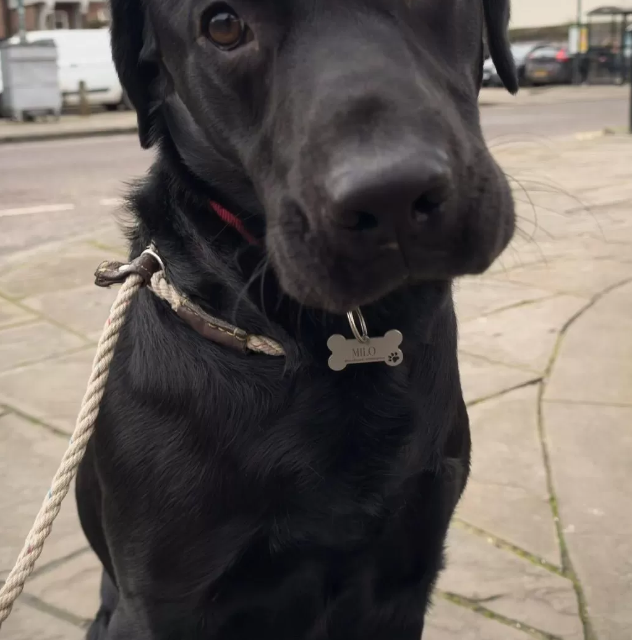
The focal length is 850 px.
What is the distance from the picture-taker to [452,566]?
225cm

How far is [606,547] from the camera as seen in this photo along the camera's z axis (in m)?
2.28

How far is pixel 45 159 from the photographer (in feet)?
35.8

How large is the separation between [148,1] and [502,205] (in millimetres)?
790

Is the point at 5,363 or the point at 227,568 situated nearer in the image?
the point at 227,568

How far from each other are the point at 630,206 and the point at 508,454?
405 centimetres

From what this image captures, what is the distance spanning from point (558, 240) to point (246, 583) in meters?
4.45

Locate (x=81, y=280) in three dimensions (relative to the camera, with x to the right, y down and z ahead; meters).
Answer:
(-1.33, -0.23, 4.87)

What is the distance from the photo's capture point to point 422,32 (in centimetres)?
138

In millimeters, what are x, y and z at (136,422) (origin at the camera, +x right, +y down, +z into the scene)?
(-302, 172, 1462)

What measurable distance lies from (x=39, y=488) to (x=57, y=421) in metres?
0.49

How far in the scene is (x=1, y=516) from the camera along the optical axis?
2560 millimetres

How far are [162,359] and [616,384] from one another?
2.23m

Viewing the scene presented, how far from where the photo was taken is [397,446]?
1.43 metres

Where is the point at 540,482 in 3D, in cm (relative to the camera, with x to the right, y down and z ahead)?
(69, 50, 260)

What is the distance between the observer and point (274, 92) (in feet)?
4.38

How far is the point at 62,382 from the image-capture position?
3479 mm

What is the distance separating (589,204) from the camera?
633 centimetres

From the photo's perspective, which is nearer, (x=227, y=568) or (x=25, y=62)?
(x=227, y=568)

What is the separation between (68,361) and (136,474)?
7.86ft

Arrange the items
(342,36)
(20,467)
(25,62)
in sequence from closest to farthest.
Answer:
(342,36) < (20,467) < (25,62)

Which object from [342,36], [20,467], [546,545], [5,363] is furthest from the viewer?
[5,363]
